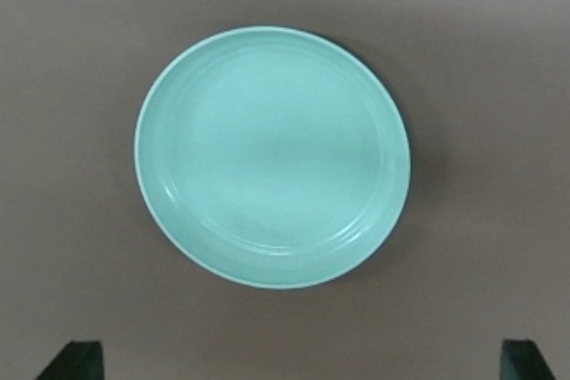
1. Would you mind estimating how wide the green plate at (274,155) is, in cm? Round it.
Roughly 19cm.
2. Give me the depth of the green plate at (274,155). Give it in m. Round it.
The depth is 0.49m.
